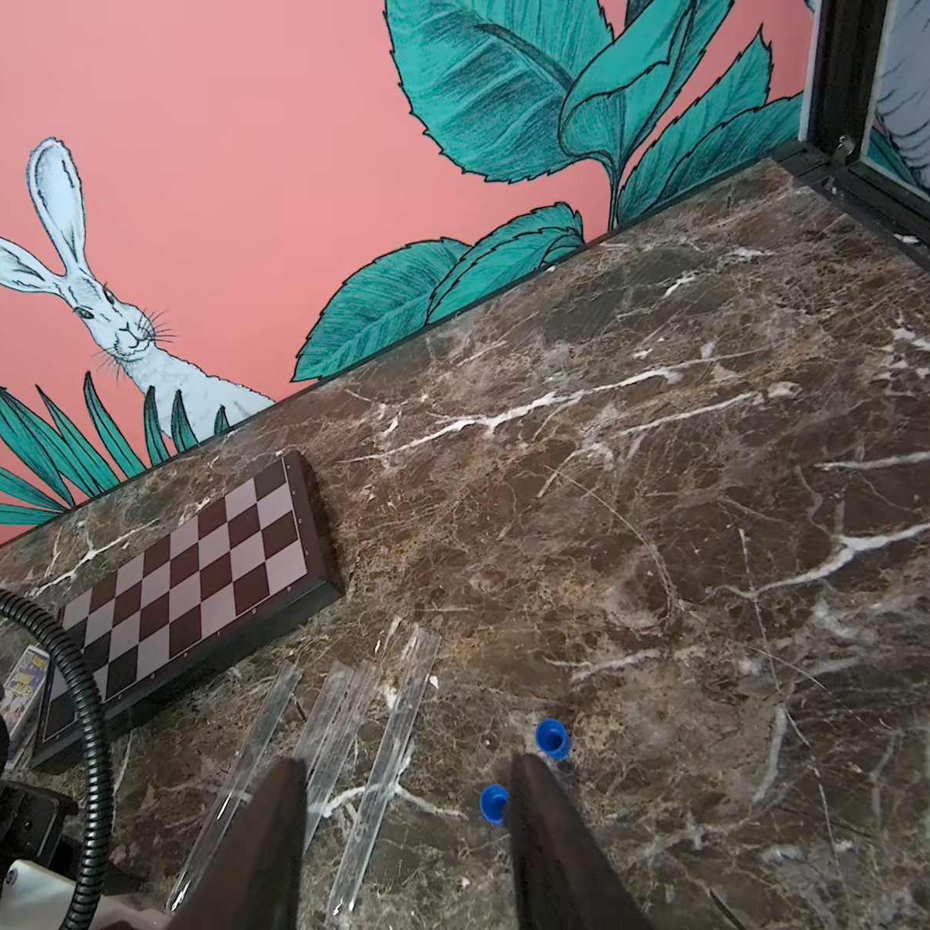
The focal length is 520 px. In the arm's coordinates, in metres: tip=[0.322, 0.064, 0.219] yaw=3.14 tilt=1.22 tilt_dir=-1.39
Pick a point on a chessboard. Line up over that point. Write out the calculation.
Chessboard: at (195, 581)
Spot straight below the gripper: (607, 887)
Error right in the image ≈ -0.280 m
Error up in the image ≈ 0.199 m
Image right, in the arm's axes = (cos(yaw), sin(yaw)) = (cos(3.14), sin(3.14)) = (-1.000, 0.002)
Image up, in the arm's axes = (-sin(yaw), cos(yaw)) = (-0.002, -1.000)
Move = error right × image right + error up × image up = -0.280 × (-1.000, 0.002) + 0.199 × (-0.002, -1.000) = (0.280, -0.200) m
New position = tip + move = (0.322, 0.064) + (0.280, -0.200) = (0.602, -0.136) m
Distance to move = √(0.280² + (-0.200)²) = 0.344 m
Lined up to begin with (within 0.02 m)? 0.344 ≥ 0.02, so no
